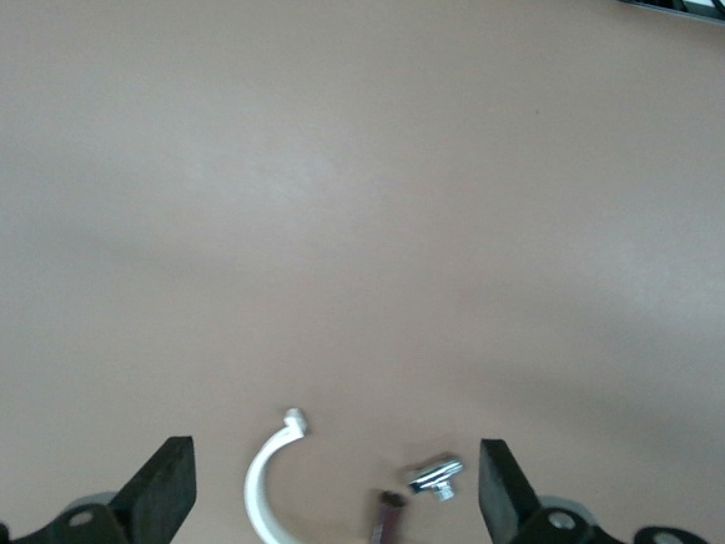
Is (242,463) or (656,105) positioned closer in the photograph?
(656,105)

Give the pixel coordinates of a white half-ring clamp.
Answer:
(256,509)

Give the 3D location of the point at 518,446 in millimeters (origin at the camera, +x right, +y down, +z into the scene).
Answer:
(166, 186, 507)

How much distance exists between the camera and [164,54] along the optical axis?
0.527 metres

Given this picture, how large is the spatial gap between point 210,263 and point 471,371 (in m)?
0.307

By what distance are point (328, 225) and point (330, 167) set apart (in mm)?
60

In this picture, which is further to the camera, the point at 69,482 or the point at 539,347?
the point at 69,482

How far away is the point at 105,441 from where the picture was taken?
572 millimetres

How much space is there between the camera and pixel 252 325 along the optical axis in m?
0.537

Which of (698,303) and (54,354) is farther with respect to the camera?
(54,354)

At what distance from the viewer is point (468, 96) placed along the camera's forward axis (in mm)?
488

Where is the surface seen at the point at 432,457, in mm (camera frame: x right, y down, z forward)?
(76, 202, 520)

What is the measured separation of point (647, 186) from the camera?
1.548 feet

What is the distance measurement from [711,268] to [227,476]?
22.12 inches

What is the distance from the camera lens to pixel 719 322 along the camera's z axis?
472mm

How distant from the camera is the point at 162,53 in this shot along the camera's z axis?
1.730 feet

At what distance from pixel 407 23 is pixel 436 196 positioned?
0.176 metres

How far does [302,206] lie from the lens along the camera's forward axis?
0.519m
